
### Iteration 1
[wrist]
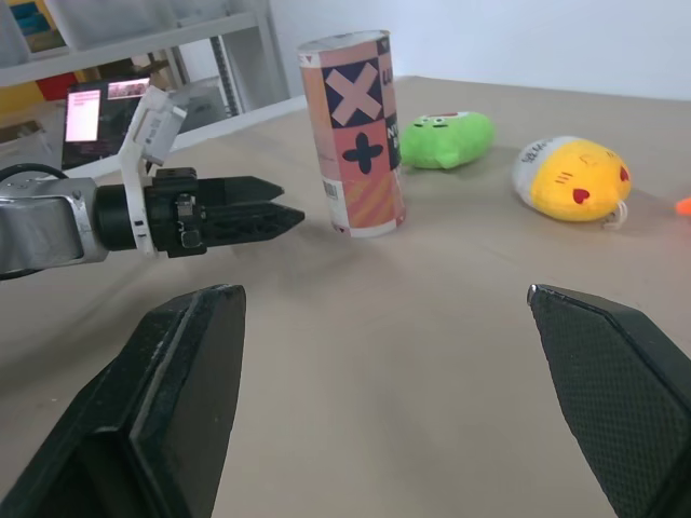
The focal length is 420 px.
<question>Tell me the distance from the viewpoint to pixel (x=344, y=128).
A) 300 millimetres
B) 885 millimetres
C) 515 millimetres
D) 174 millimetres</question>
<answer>A</answer>
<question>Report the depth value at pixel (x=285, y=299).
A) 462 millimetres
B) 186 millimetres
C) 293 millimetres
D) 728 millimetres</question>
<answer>C</answer>

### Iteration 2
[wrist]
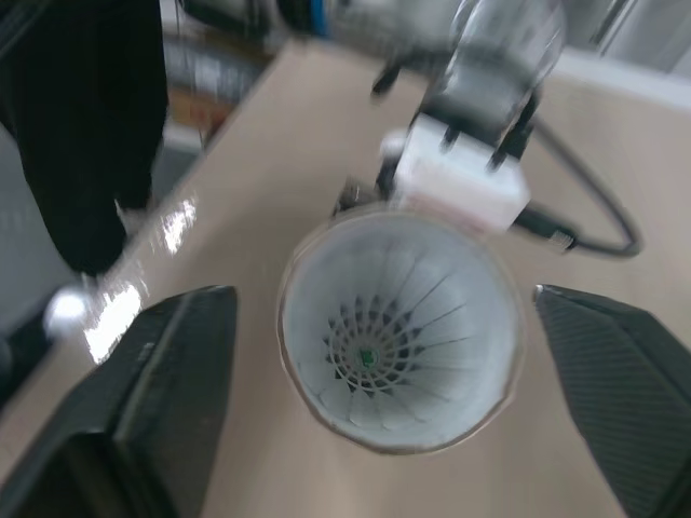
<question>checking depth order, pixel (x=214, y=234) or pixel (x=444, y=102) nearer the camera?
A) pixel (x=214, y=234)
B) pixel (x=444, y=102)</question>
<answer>B</answer>
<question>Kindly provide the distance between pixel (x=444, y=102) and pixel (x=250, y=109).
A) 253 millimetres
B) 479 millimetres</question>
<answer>A</answer>
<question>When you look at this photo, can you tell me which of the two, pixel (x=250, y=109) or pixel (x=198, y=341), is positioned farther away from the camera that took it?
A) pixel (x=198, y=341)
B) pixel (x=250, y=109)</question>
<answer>B</answer>
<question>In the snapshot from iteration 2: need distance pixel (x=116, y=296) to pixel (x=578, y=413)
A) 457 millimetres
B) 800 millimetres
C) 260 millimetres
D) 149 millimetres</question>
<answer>C</answer>

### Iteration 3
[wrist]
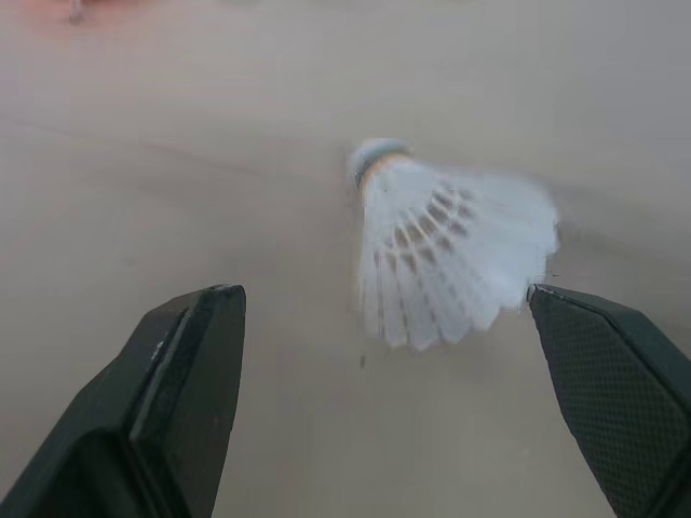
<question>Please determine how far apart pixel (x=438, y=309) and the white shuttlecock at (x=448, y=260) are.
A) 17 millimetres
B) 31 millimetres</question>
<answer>A</answer>

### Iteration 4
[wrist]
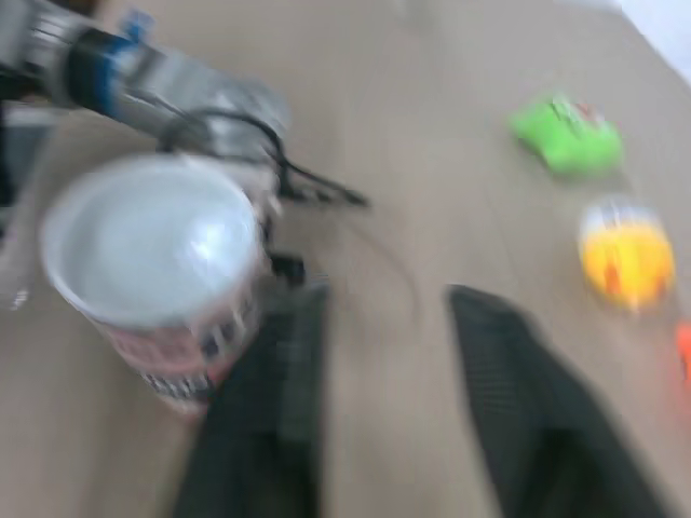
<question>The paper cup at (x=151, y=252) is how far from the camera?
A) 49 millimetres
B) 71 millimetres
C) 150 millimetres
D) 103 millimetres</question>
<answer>C</answer>
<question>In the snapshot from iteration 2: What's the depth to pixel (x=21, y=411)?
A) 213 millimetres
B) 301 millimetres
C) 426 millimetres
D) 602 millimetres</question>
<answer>A</answer>
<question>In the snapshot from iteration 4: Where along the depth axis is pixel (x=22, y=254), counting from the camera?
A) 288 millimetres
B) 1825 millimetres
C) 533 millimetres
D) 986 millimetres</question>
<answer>A</answer>
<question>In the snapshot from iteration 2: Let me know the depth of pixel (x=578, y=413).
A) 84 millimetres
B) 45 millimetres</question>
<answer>A</answer>
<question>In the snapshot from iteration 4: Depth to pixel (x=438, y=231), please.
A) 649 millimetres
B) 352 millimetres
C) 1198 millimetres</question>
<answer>B</answer>
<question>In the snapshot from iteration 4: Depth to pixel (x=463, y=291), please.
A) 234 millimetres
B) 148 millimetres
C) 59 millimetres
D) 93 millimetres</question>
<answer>D</answer>
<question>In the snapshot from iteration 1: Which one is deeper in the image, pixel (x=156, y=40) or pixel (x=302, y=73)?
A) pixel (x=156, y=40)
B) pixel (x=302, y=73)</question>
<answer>A</answer>
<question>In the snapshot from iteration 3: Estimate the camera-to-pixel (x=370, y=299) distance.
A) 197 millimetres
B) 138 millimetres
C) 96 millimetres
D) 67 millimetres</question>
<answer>B</answer>
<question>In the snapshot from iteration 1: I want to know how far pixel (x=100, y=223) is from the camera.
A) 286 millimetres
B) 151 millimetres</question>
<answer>A</answer>
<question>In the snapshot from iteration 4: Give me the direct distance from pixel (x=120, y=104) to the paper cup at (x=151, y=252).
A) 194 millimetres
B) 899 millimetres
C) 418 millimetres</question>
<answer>A</answer>
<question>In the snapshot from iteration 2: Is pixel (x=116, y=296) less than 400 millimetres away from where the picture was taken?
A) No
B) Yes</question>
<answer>B</answer>
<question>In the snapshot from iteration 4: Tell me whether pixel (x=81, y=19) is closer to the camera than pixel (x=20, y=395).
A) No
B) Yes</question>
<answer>A</answer>
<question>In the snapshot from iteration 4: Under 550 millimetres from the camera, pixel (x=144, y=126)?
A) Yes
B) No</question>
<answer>A</answer>
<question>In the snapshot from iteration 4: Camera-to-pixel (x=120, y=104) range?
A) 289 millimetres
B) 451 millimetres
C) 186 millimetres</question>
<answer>A</answer>
